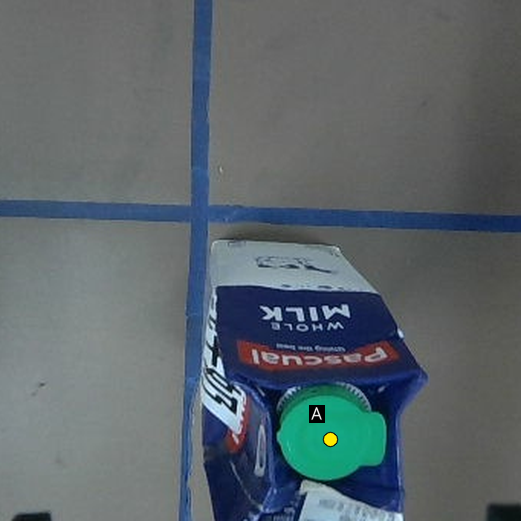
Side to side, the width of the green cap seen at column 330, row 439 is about 3.6 cm.
